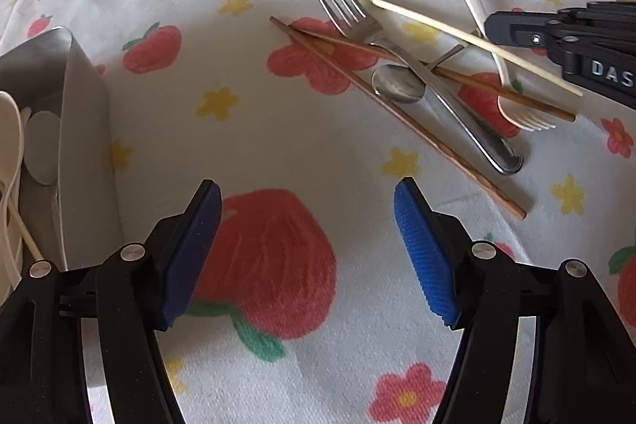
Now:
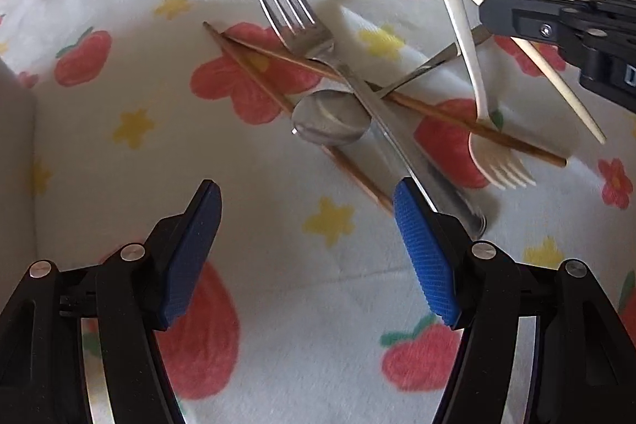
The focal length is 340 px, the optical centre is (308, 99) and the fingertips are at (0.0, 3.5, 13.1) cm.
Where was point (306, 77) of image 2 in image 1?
[366, 58]
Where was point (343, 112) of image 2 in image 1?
[403, 81]
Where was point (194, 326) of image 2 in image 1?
[293, 266]
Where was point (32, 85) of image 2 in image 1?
[101, 73]
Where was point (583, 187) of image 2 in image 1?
[591, 139]
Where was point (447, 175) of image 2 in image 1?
[490, 125]
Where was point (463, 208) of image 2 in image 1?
[503, 151]
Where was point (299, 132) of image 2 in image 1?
[369, 98]
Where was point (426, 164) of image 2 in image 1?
[472, 118]
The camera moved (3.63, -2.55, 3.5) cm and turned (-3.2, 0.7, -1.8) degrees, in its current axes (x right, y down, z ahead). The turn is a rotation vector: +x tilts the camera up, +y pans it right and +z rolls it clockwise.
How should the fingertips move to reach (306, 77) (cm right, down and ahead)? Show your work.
In image 1: (366, 58)
Lens distortion: small
Without the rotation = (366, 58) rotated by (3.2, -0.7, 1.8) degrees = (364, 40)
Parallax in x = 364 - 306 = 58 px
Pixels from centre = 364 - 308 = 56 px
Depth = (focal length * move right - pixels from centre * move ahead) / parallax = (340 * 3.63 - 56 * 3.5) / 58 = (1234.2 - 196) / 58 = 1038.2 / 58 = 17.9 cm
Right of the camera = (x - centre x) * depth / focal length = (306 - 308) * 17.9 / 340 = -0.1 cm
Down from the camera = (y - centre y) * depth / focal length = (77 - 99) * 17.9 / 340 = -1.2 cm
Offset = (right, down, depth) - fingertips = (-0.1, -1.2, 17.9) - (0.0, 3.5, 13.1) = (-0.1, -4.7, 4.8) cm
Would the fingertips close on that exact spot? no
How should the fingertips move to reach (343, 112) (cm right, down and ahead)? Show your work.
In image 1: (403, 81)
Lens distortion: small
Without the rotation = (403, 81) rotated by (3.2, -0.7, 1.8) degrees = (400, 65)
Parallax in x = 400 - 343 = 57 px
Pixels from centre = 400 - 308 = 92 px
Depth = (focal length * move right - pixels from centre * move ahead) / parallax = (340 * 3.63 - 92 * 3.5) / 57 = (1234.2 - 322) / 57 = 912.2 / 57 = 16.0 cm
Right of the camera = (x - centre x) * depth / focal length = (343 - 308) * 16.0 / 340 = 1.6 cm
Down from the camera = (y - centre y) * depth / focal length = (112 - 99) * 16.0 / 340 = 0.6 cm
Offset = (right, down, depth) - fingertips = (1.6, 0.6, 16.0) - (0.0, 3.5, 13.1) = (1.6, -2.9, 2.9) cm
Would the fingertips close on that exact spot? no
